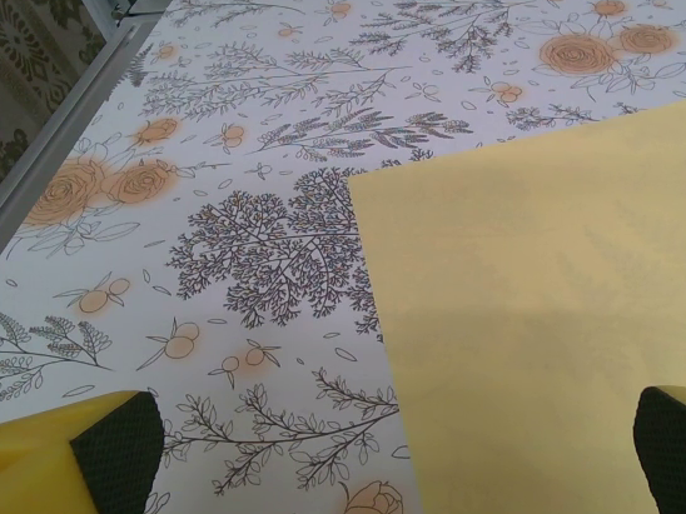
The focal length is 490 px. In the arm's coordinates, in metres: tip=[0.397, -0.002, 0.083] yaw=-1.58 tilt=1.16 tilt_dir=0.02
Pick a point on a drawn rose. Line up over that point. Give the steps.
Drawn rose: at (578, 55)
Spot straight below the gripper: (415, 493)
Gap right in the picture ≈ 0.102 m
Gap up in the picture ≈ 0.216 m
Picture right, in the arm's axes = (cos(yaw), sin(yaw)) = (cos(-1.58), sin(-1.58)) = (-0.009, -1.000)
Picture up, in the arm's axes = (-sin(yaw), cos(yaw)) = (1.000, -0.009)
Move = gap right · picture right + gap up · picture up = 0.102 · (-0.009, -1.000) + 0.216 · (1.000, -0.009) = (0.215, -0.104) m
Goal = tip + move = (0.397, -0.002) + (0.215, -0.104) = (0.612, -0.106) m
Length of the move = √(0.215² + (-0.104)²) = 0.239 m
Already lined up (within 0.02 m)? 0.239 ≥ 0.02, so no
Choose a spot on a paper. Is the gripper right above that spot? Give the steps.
Paper: at (562, 272)
Spot straight below the gripper: (415, 493)
Gap right in the picture ≈ 0.059 m
Gap up in the picture ≈ 0.074 m
Picture right, in the arm's axes = (cos(yaw), sin(yaw)) = (cos(-1.58), sin(-1.58)) = (-0.009, -1.000)
Picture up, in the arm's axes = (-sin(yaw), cos(yaw)) = (1.000, -0.009)
Move = gap right · picture right + gap up · picture up = 0.059 · (-0.009, -1.000) + 0.074 · (1.000, -0.009) = (0.073, -0.060) m
Goal = tip + move = (0.397, -0.002) + (0.073, -0.060) = (0.470, -0.062) m
Length of the move = √(0.073² + (-0.060)²) = 0.094 m
Lined up (within 0.02 m)? 0.094 ≥ 0.02, so no
